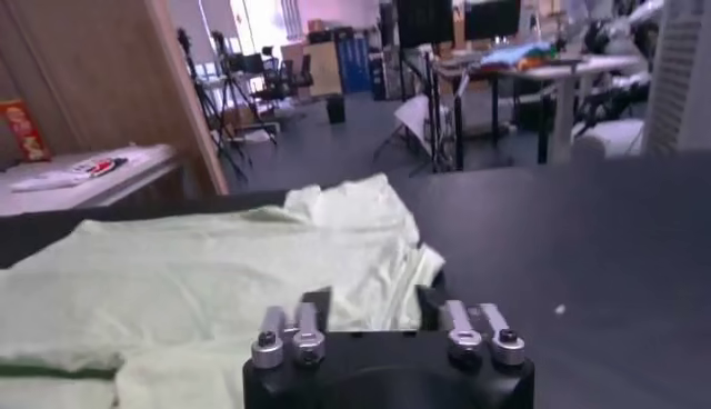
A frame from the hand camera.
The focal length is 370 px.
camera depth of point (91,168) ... 95.3 centimetres.
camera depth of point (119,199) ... 97.3 centimetres.
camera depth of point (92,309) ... 37.9 centimetres.
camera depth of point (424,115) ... 333.2 centimetres.
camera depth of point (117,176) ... 92.7 centimetres.
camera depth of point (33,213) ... 71.5 centimetres.
